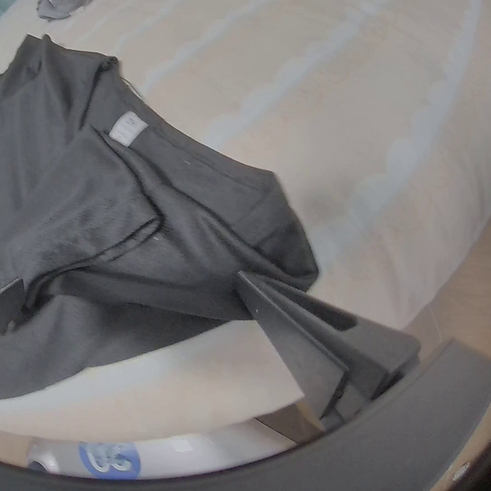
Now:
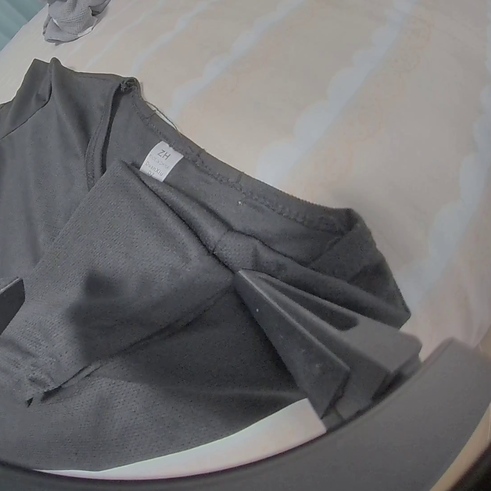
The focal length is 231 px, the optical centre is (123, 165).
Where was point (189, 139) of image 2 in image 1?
[154, 111]
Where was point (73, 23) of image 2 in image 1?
[65, 2]
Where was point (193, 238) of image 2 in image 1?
[145, 187]
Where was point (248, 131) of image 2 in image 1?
[202, 106]
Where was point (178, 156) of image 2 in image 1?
[143, 124]
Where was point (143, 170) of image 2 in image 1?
[111, 134]
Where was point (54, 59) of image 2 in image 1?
[46, 36]
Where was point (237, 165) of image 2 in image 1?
[188, 132]
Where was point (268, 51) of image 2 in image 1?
[232, 39]
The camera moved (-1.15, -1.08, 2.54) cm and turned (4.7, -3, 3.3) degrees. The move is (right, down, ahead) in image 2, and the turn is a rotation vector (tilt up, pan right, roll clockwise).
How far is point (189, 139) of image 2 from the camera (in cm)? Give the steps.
Match in image 1: (154, 111)
Lens distortion: small
Corrected for the turn = (154, 111) rotated by (-4.7, 3, -3.3) degrees = (163, 128)
Disparity in x = 163 - 189 = -26 px
Pixels from centre = 163 - 123 = 40 px
Depth = (focal length * move right - pixels from centre * move ahead) / disparity = (231 * (-1.15) - 40 * 2.54) / (-26) = (-265.65 - 101.6) / (-26) = -367.25 / (-26) = 14.1 cm
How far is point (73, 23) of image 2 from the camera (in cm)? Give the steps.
Match in image 1: (65, 2)
Lens distortion: too large to triangulate
Estimated depth ≈ 31.9 cm
